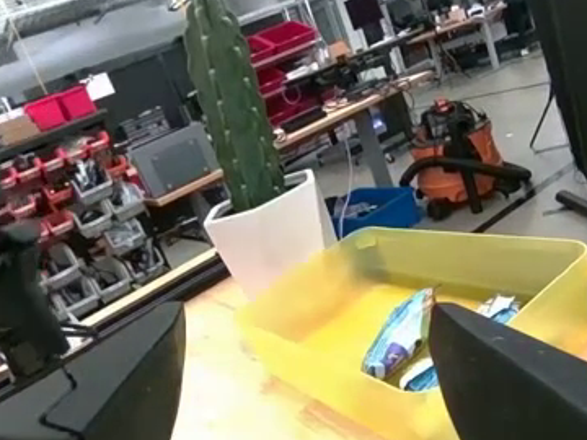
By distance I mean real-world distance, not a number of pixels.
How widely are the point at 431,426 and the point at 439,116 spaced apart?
2762 mm

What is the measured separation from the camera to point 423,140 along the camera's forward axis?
9.840 feet

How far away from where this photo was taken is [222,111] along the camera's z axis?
1.781 ft

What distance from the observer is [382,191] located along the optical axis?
124.14 inches

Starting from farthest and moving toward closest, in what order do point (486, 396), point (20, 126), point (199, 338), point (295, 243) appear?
point (20, 126) > point (199, 338) > point (295, 243) > point (486, 396)

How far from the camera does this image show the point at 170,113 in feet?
16.311

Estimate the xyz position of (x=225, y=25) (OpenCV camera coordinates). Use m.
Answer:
(-0.069, -0.197, 0.535)

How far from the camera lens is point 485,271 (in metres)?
0.465

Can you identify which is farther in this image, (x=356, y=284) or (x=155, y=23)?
(x=155, y=23)

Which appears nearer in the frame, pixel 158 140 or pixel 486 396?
pixel 486 396

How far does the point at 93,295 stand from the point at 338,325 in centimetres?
192.0

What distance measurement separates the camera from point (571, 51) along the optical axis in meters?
2.315

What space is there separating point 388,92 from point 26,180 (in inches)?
75.26

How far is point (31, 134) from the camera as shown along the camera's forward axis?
2.102 m

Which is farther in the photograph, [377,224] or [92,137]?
[377,224]

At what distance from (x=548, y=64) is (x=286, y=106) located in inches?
116.07

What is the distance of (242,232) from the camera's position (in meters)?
0.543

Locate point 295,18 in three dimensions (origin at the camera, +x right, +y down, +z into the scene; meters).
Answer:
(0.017, -2.108, 5.593)

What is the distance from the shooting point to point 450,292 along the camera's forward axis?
0.510 metres

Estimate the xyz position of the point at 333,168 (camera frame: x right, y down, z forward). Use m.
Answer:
(0.341, -0.446, 4.668)

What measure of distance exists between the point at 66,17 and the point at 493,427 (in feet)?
18.199

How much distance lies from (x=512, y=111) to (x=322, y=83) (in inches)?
63.31

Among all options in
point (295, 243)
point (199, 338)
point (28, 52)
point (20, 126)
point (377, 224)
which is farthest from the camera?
point (28, 52)
